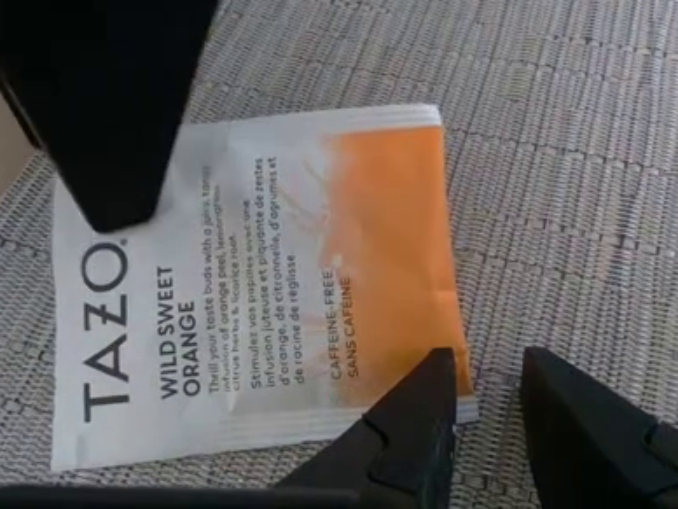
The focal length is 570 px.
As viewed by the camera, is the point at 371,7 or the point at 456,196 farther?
the point at 371,7

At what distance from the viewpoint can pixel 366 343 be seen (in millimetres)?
100

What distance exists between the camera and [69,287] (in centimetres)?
11.5

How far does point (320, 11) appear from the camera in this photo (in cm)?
13.7

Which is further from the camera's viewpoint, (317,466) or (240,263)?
(240,263)

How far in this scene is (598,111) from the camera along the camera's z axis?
0.377ft

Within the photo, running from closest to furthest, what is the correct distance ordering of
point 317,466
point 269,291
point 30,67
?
point 317,466
point 30,67
point 269,291

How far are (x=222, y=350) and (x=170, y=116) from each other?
0.133 feet

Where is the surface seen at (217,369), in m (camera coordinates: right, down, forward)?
(-0.021, 0.020, 0.103)

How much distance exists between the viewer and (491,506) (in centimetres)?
9.1

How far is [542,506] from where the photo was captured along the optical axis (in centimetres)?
8.2

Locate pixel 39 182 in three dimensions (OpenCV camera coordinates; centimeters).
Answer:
(-6.2, -1.5, 13.0)

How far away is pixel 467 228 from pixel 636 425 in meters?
0.052

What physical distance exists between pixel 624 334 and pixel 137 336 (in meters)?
0.089

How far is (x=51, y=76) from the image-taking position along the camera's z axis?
8.4cm

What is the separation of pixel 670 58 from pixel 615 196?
3.8 centimetres

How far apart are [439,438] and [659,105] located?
0.090 m

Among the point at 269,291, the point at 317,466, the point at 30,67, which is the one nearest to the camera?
the point at 317,466

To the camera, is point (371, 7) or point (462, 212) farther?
point (371, 7)

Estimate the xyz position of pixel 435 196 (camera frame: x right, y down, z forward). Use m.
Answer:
(0.018, -0.011, 0.106)

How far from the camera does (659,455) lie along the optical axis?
6.0cm

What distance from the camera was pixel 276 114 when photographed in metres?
0.128

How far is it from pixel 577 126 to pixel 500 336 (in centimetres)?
4.9
